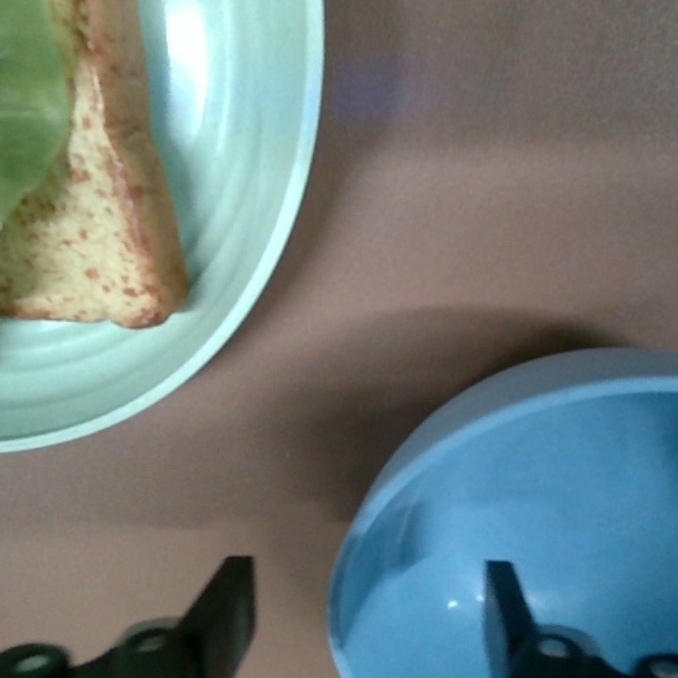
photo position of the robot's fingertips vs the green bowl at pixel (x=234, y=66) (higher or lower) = lower
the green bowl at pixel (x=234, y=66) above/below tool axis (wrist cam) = 0.133 meters up
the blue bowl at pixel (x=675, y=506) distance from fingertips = 0.095 meters
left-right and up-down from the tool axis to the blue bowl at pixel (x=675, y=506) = 0.091 meters right, 0.023 meters up
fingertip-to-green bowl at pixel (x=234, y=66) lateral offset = 0.027 meters left
